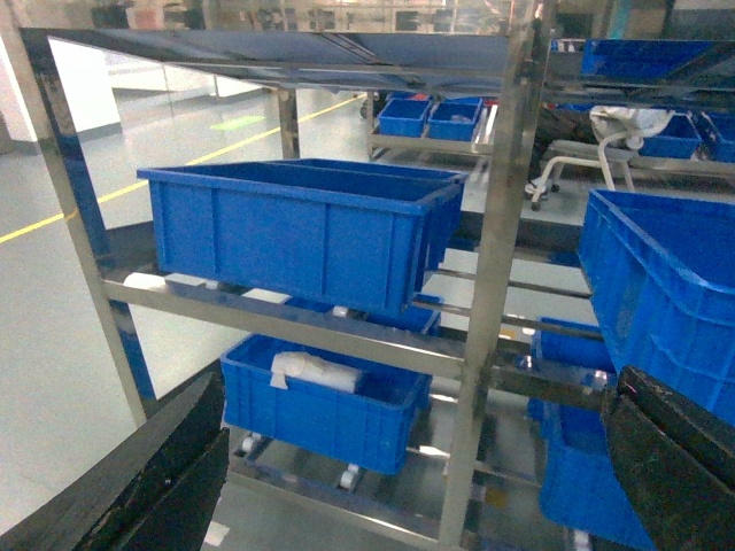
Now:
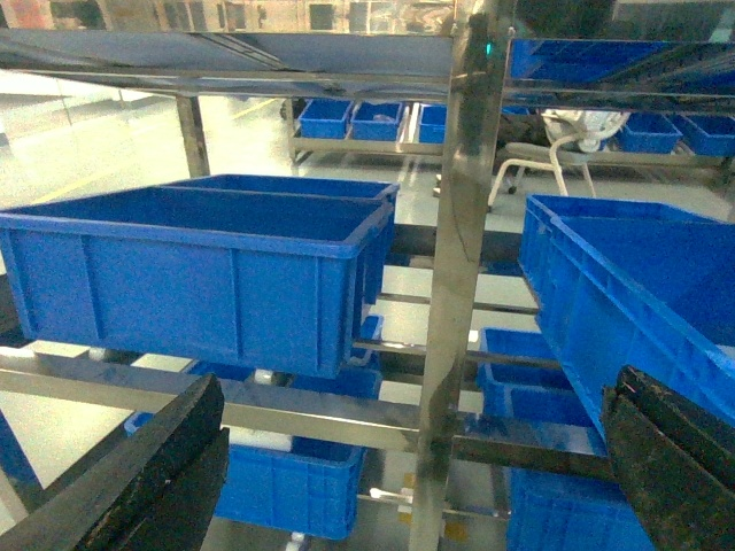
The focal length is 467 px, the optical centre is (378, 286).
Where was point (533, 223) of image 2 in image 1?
[593, 216]
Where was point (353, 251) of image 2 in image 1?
[421, 210]
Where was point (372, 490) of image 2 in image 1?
[422, 447]
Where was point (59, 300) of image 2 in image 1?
[188, 240]
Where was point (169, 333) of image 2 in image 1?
[269, 271]
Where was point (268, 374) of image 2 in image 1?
[343, 311]
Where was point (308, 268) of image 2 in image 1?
[384, 221]
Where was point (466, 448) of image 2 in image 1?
[504, 378]
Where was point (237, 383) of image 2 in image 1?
[319, 314]
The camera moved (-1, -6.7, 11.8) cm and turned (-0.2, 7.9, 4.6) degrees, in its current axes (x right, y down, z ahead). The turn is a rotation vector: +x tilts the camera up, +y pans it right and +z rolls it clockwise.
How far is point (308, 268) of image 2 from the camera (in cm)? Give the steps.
In image 1: (384, 221)
Lens distortion: small
With the camera's turn undone = (384, 221) rotated by (0.2, -7.9, -4.6) degrees = (314, 221)
Disparity in y = 221 - 268 = -47 px
Pixels from centre = 221 - 286 = -65 px
Depth = (focal length × move down - pixels from centre × move ahead) / disparity = (467 × (-6.7) - (-65) × 11.8) / (-47) = (-3128.9 - (-767)) / (-47) = -2361.9 / (-47) = 50.3 cm
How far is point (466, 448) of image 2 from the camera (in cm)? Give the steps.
In image 1: (504, 378)
Lens distortion: small
With the camera's turn undone = (504, 378) rotated by (0.2, -7.9, -4.6) degrees = (444, 366)
Disparity in y = 366 - 448 = -82 px
Pixels from centre = 366 - 286 = 80 px
Depth = (focal length × move down - pixels from centre × move ahead) / disparity = (467 × (-6.7) - 80 × 11.8) / (-82) = (-3128.9 - 944) / (-82) = -4072.9 / (-82) = 49.7 cm
